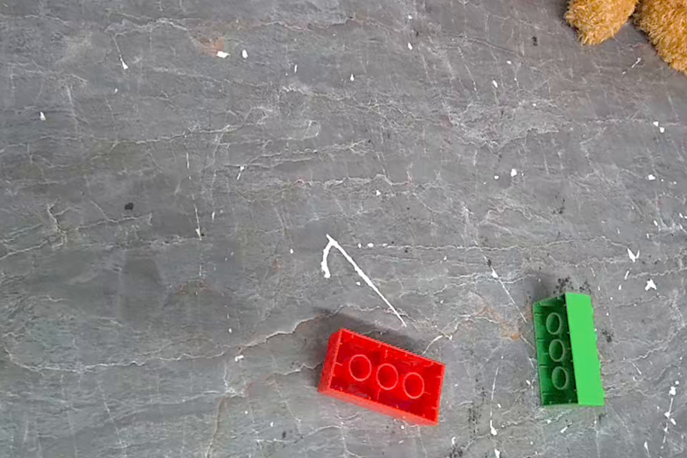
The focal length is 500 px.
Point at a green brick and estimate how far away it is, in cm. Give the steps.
Position in the image: (569, 366)
Edges: (559, 295), (573, 405)
Span in pixels = √((573 − 559)² + (405 − 295)²) = 111 px
Physical span ≈ 6.4 cm
Depth = focal length × physical span ÷ span in pixels = 500 × 6.4 ÷ 111 = 28.8 cm
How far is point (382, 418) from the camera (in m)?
0.284
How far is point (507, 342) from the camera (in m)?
0.324
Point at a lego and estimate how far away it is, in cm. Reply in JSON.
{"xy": [374, 375], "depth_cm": 26.7}
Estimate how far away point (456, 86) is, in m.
0.369
